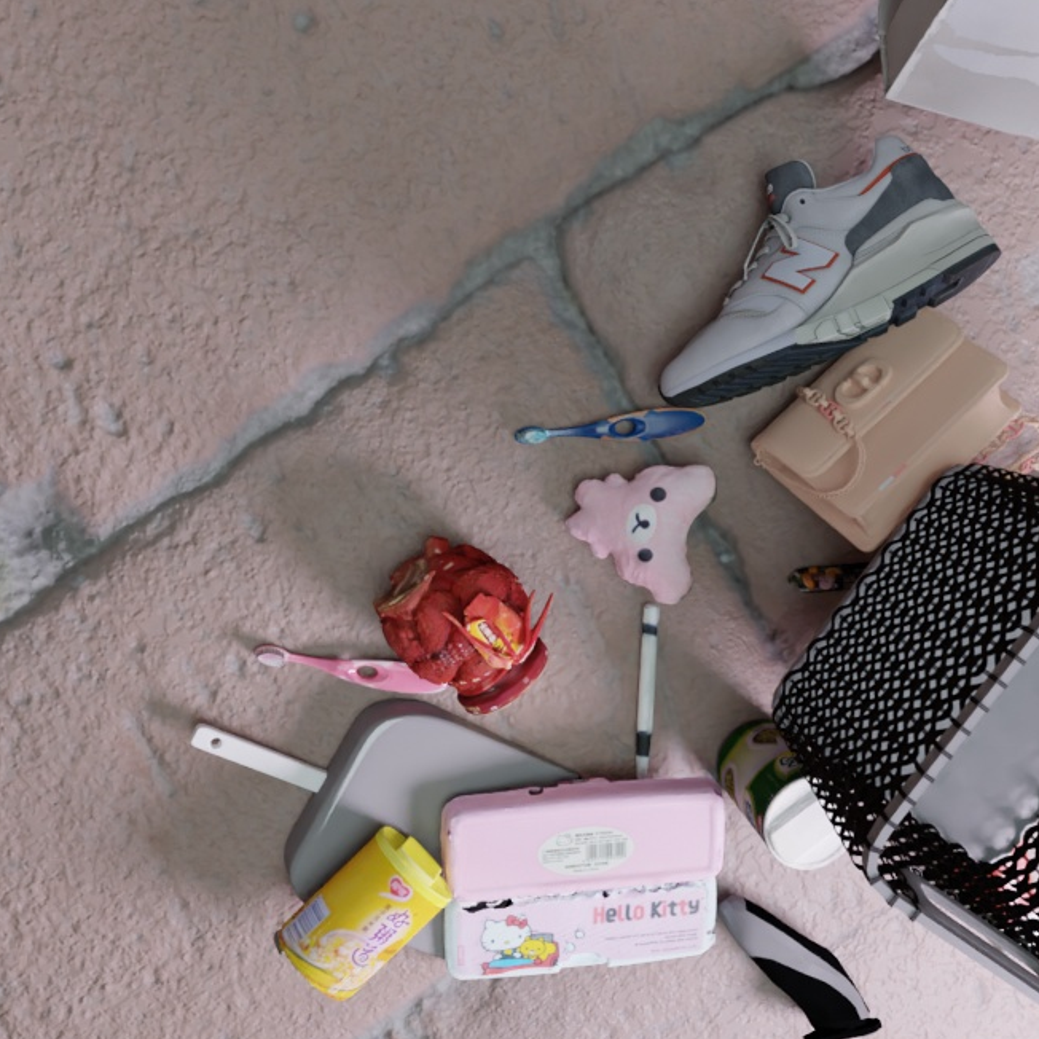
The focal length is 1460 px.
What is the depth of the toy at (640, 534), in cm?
100.2
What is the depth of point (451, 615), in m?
0.915
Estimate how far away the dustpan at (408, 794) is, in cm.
101.1
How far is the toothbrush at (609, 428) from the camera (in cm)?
100.0
